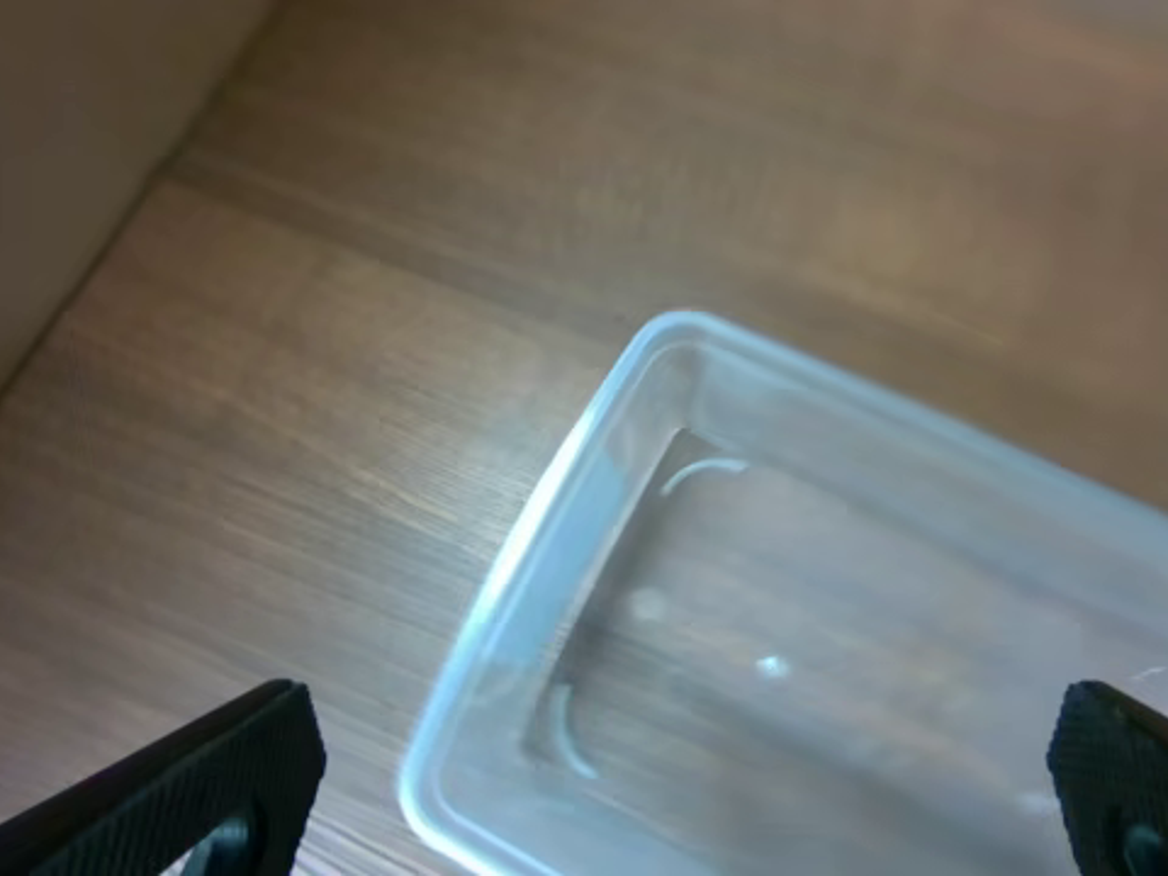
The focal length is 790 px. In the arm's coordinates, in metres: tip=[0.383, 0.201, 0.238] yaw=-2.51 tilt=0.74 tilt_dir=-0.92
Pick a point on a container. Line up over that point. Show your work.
Container: pixel (806, 594)
Going straight down, the gripper lands at: (698, 686)
Gap right in the picture ≈ 0.047 m
Gap up in the picture ≈ 0.039 m
Picture right, in the arm's axes = (cos(yaw), sin(yaw)) = (cos(-2.51), sin(-2.51)) = (-0.807, -0.590)
Picture up, in the arm's axes = (-sin(yaw), cos(yaw)) = (0.590, -0.807)
Move = gap right × picture right + gap up × picture up = 0.047 × (-0.807, -0.590) + 0.039 × (0.590, -0.807) = (-0.015, -0.059) m
Target = tip + move = (0.383, 0.201) + (-0.015, -0.059) = (0.368, 0.142) m
Length of the move = √((-0.015)² + (-0.059)²) = 0.061 m
Lined up before the move (within 0.02 m)? 0.061 ≥ 0.02, so no
